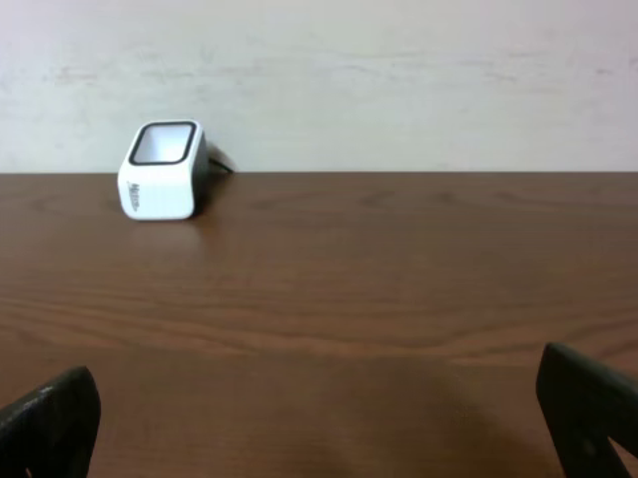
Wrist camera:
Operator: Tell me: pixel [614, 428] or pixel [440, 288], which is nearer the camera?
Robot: pixel [614, 428]
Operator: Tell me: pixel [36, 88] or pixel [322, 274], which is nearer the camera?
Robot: pixel [322, 274]
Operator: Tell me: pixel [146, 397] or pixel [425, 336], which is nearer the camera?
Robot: pixel [146, 397]
